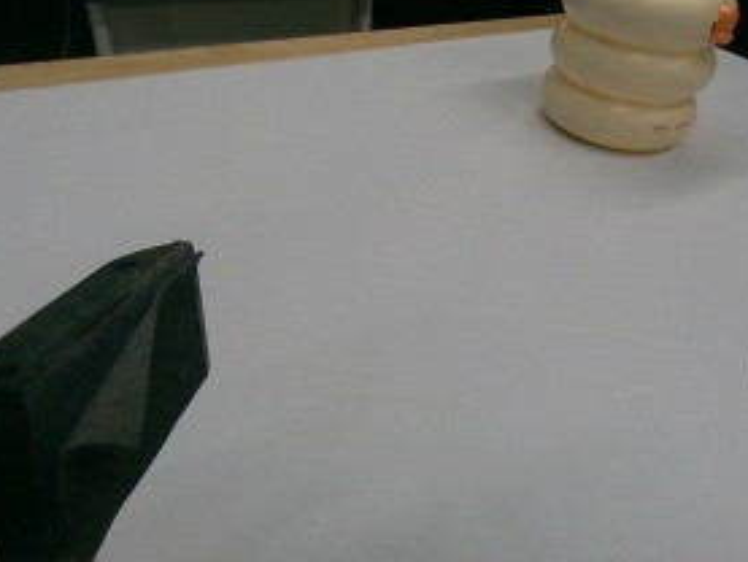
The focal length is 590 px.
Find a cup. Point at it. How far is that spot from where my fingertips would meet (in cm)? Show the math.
Where the fingertips would meet: pixel (477, 277), depth ≈ 11.4 cm
Cup: pixel (646, 25), depth ≈ 32.2 cm
Forward = object depth − fingertip depth = 32.2 − 11.4 = 20.8 cm
Right of the fingertips ≈ 11.1 cm
Down from the fingertips ≈ -12.5 cm
Total distance = √(forward² + right² + down²) = √(20.8² + 11.1² + (-12.5)²) = 26.7 cm
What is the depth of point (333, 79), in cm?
42.3
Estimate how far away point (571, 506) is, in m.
0.175
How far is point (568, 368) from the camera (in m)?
0.220
